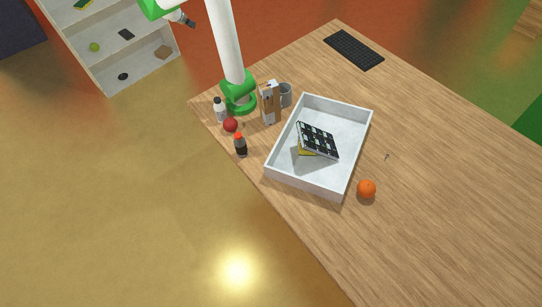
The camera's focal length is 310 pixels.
the mug at x=286, y=96 distance from lens - 4.4 feet
farther object (the bottle at x=240, y=145 | the keyboard at x=353, y=50) - the keyboard
pixel x=289, y=223 vs pixel x=241, y=82 nearer camera - pixel x=289, y=223
pixel x=232, y=36 depth from viewpoint - 3.6 feet
further back: pixel x=96, y=130 or pixel x=358, y=132 - pixel x=96, y=130
sensor-to-pixel x=238, y=153 distance - 4.0 feet
pixel x=541, y=169 depth estimate - 3.7 feet
